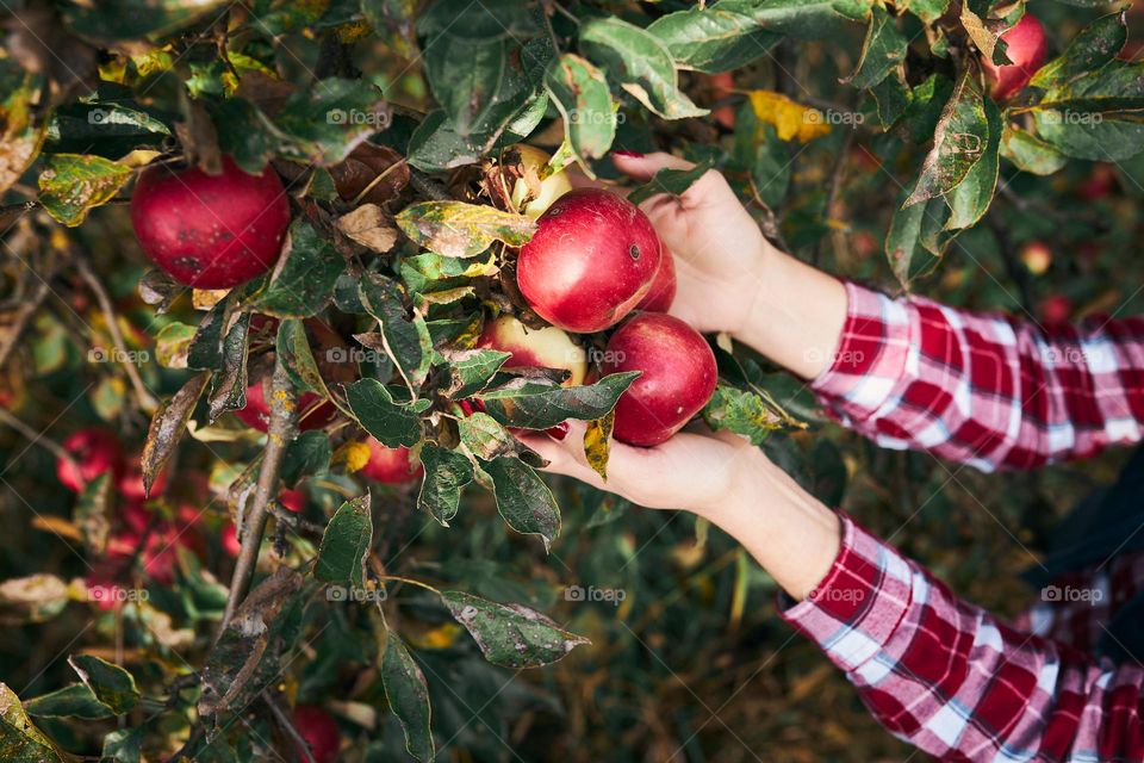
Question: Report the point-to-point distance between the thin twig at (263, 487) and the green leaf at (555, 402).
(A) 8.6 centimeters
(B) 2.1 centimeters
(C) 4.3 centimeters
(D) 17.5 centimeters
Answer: (D) 17.5 centimeters

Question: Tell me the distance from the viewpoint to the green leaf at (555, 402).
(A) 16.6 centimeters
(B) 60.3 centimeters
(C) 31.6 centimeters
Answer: (B) 60.3 centimeters

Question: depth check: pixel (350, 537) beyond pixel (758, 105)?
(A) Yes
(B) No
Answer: (B) No

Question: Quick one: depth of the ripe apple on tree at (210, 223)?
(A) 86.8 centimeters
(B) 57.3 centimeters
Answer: (B) 57.3 centimeters

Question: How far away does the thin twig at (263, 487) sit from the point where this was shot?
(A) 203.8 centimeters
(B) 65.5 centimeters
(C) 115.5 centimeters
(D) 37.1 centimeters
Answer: (B) 65.5 centimeters

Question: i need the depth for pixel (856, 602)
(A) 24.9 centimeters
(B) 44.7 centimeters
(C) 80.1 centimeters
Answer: (C) 80.1 centimeters

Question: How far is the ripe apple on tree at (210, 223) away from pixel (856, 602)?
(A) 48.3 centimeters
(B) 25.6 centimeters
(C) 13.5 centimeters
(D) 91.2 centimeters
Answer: (A) 48.3 centimeters

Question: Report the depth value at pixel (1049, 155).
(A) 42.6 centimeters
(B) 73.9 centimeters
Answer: (B) 73.9 centimeters

